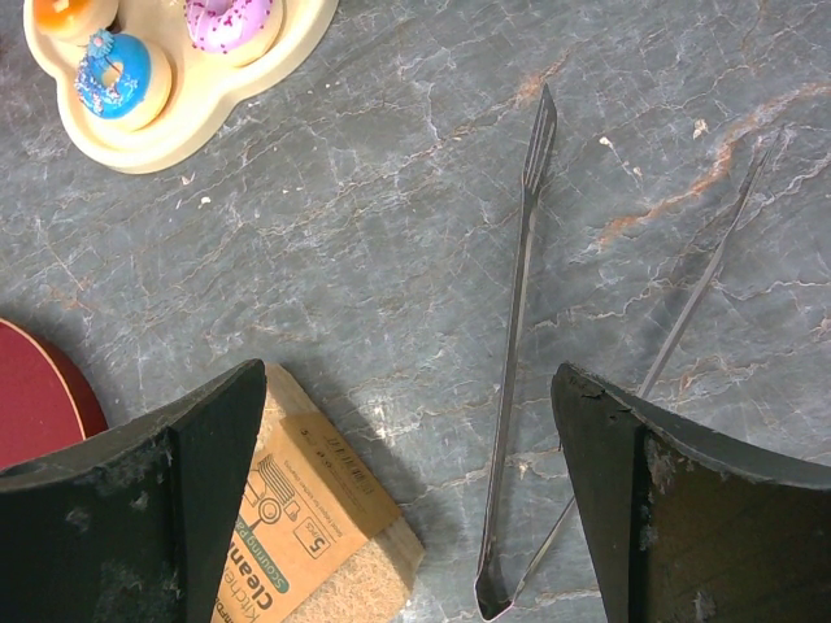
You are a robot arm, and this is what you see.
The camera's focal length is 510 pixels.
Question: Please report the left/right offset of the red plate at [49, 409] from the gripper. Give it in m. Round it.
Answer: 0.27 m left.

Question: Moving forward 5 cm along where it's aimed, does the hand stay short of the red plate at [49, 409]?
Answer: Yes.

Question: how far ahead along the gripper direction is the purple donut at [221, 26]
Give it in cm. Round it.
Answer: 28 cm.

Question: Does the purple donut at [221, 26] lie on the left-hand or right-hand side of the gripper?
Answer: Left.

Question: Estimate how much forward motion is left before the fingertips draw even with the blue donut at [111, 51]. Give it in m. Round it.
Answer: 0.29 m.

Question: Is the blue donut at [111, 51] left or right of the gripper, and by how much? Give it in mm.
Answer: 208 mm left.

